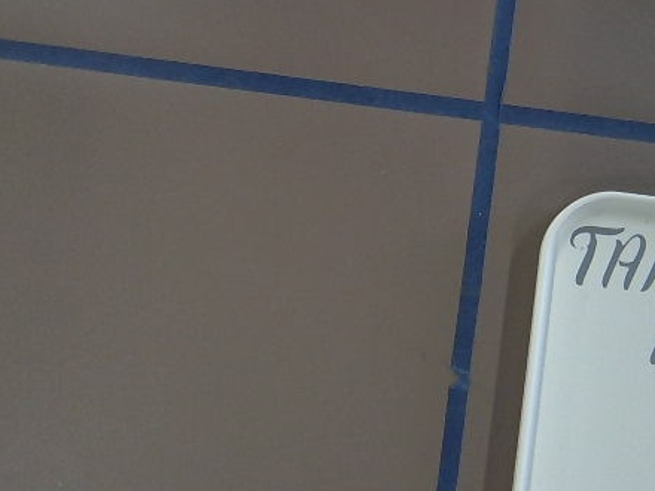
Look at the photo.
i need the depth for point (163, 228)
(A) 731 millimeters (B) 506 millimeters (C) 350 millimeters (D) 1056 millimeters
C
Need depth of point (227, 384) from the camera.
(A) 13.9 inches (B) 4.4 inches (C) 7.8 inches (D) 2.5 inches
A
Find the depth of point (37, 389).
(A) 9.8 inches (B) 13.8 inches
B
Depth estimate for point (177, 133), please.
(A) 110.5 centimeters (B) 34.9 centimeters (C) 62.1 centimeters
B
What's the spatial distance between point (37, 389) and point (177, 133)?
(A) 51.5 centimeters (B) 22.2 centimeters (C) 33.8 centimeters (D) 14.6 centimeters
D
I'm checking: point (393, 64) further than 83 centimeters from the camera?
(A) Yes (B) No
B
